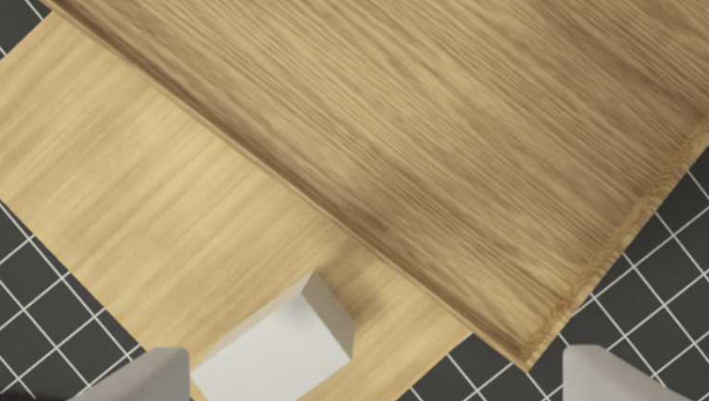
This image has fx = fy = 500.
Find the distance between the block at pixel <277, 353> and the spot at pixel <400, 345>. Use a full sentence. The distance of the block at pixel <277, 353> from the spot at pixel <400, 345> is about 66 millimeters.
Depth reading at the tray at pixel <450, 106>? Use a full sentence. The depth of the tray at pixel <450, 106> is 216 millimeters.
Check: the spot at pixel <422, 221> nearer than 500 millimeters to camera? Yes
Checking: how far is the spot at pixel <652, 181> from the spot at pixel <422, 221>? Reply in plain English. Straight-line distance, the spot at pixel <652, 181> to the spot at pixel <422, 221>: 103 millimeters.
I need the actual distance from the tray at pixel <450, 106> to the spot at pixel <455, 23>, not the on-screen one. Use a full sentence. As the crow flies, the tray at pixel <450, 106> to the spot at pixel <455, 23> is 36 millimeters.
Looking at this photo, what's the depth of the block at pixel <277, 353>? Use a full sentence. From the lens, the block at pixel <277, 353> is about 182 millimeters away.
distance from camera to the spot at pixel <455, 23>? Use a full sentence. From where the picture was taken, the spot at pixel <455, 23> is about 215 millimeters away.
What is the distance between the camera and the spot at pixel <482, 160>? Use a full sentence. In camera coordinates, the spot at pixel <482, 160> has a depth of 217 millimeters.
